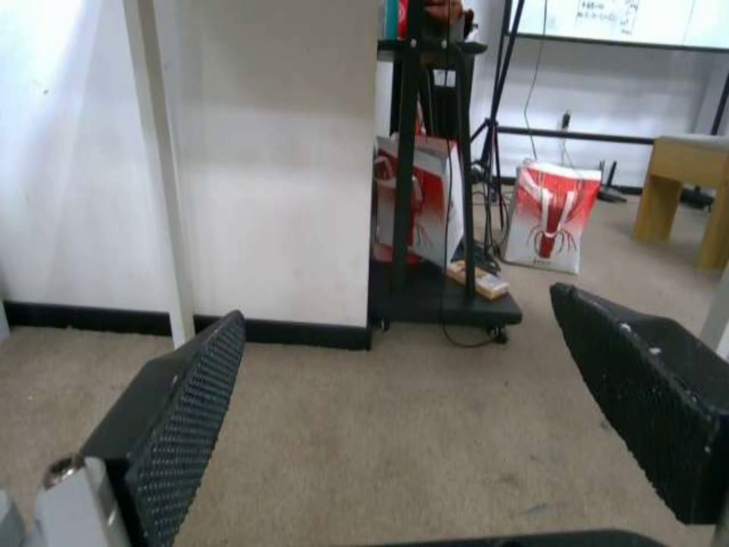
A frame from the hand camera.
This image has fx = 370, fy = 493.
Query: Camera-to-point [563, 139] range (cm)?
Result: About 274.7 centimeters.
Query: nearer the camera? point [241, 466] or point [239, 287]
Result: Point [241, 466].
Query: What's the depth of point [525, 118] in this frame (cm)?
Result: About 275.1 centimeters.
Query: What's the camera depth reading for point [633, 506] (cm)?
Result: About 61.8 centimeters.
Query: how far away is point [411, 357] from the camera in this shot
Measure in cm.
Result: About 92.7 centimeters.
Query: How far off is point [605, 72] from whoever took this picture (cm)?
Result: About 265.8 centimeters.
